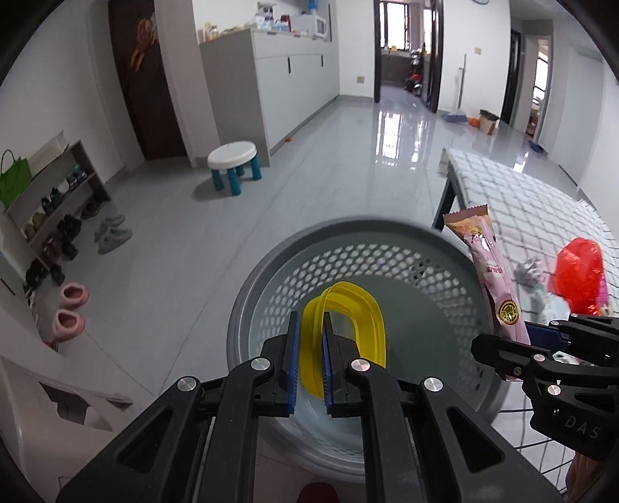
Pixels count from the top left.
Q1. What's the depth to the grey perforated waste basket at column 271, row 267? Give it in cm.
A1. 23.7 cm

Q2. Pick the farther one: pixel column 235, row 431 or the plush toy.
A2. I can't see the plush toy here.

Q3. Between pixel column 378, row 397 and pixel column 374, row 284, how much farther out is the latter? Give it in cm.
A3. 26.5 cm

Q4. Find a pink snack wrapper and give the pixel.
A4. column 491, row 267

Q5. Say the depth of pixel column 292, row 409. Give it in cm.
A5. 6.6 cm

